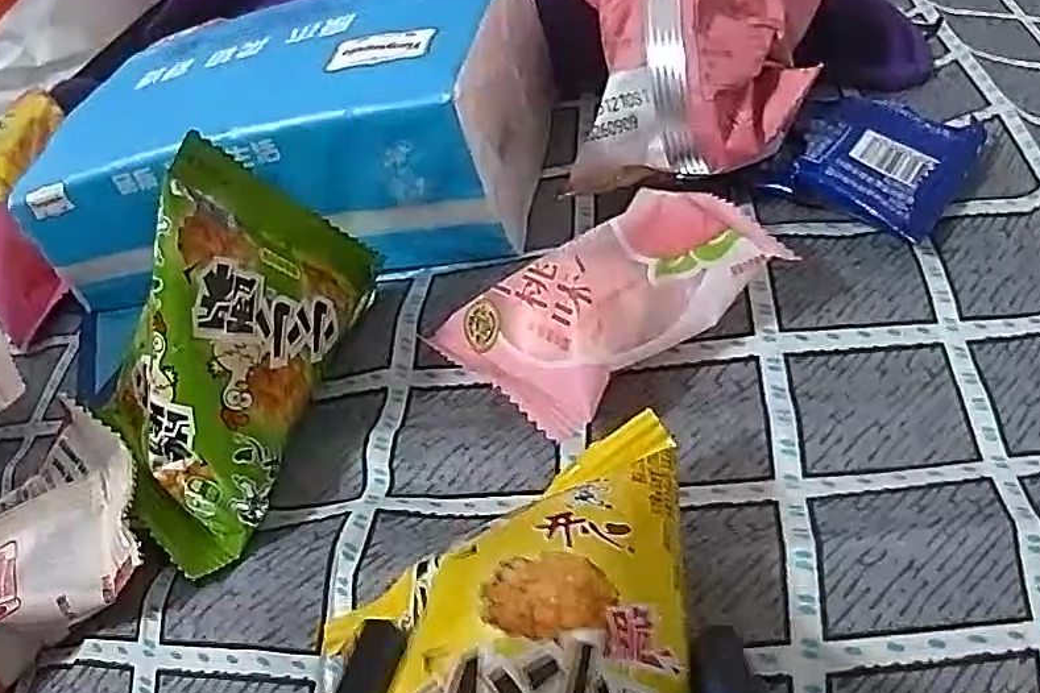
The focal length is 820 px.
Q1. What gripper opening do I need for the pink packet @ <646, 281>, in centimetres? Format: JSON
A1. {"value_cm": 2.9}

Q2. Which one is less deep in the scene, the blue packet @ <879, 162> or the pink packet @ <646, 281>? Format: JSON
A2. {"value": "pink packet"}

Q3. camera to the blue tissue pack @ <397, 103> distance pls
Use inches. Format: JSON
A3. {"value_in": 6.7}

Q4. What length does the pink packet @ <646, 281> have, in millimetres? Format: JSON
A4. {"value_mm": 62}

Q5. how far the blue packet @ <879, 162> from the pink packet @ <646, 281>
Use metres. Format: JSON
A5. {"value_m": 0.080}

